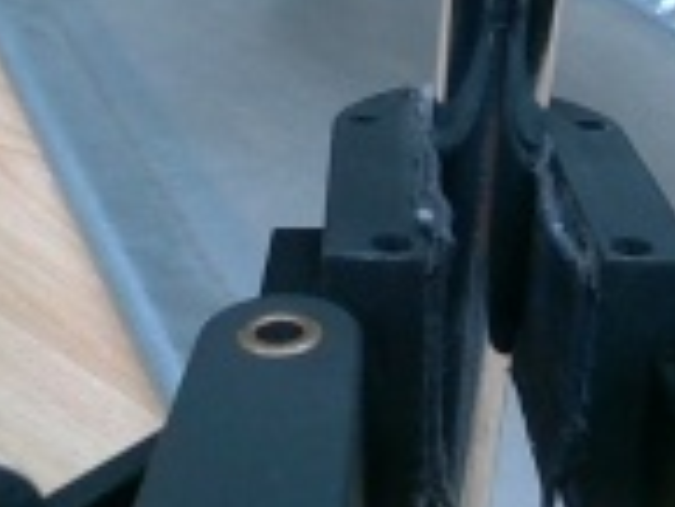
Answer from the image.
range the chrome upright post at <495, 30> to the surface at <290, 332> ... 3.1 cm
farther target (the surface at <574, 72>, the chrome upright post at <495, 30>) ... the surface at <574, 72>
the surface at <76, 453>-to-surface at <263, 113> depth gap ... 10.7 cm
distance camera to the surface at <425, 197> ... 8.7 cm
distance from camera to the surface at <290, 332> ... 7.6 cm
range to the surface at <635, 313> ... 7.7 cm
